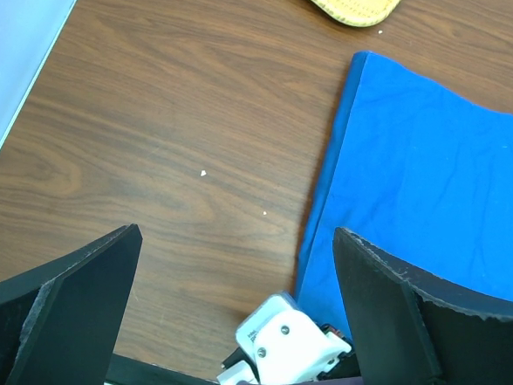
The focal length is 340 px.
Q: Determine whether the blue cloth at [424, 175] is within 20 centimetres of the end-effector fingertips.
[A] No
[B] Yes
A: [A] No
